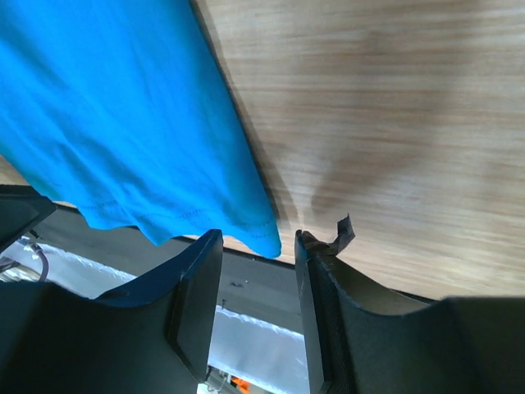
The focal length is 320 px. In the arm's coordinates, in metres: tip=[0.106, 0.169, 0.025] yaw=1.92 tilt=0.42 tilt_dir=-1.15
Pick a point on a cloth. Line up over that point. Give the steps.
Cloth: pixel (120, 125)
Spot straight below the gripper: (262, 226)
Error right in the picture ~ -0.069 m
Error up in the picture ~ 0.036 m
Picture right, in the arm's axes = (cos(yaw), sin(yaw)) = (cos(1.92), sin(1.92)) = (-0.342, 0.940)
Picture up, in the arm's axes = (-sin(yaw), cos(yaw)) = (-0.940, -0.342)
Move = error right * picture right + error up * picture up = -0.069 * (-0.342, 0.940) + 0.036 * (-0.940, -0.342) = (-0.010, -0.077) m
New position = tip + move = (0.106, 0.169) + (-0.010, -0.077) = (0.096, 0.092) m
Distance to move = sqrt((-0.010)**2 + (-0.077)**2) = 0.078 m
Already lined up (within 0.02 m)? 0.078 >= 0.02, so no
